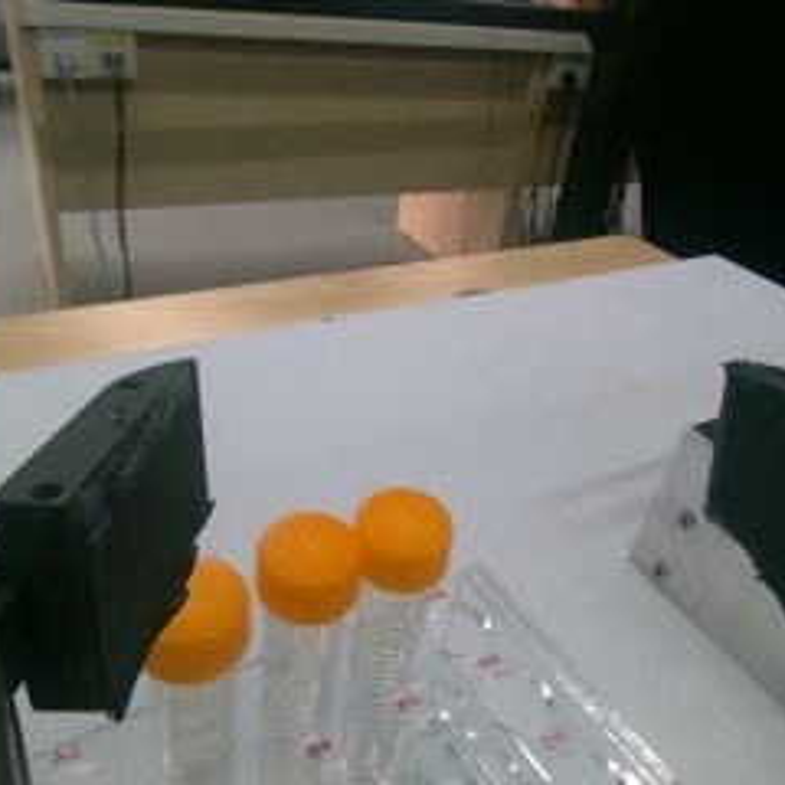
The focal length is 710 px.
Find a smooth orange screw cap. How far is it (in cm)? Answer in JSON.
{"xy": [403, 515], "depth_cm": 14.7}
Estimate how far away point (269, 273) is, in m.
2.049
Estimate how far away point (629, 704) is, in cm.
25.3
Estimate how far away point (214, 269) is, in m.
2.032
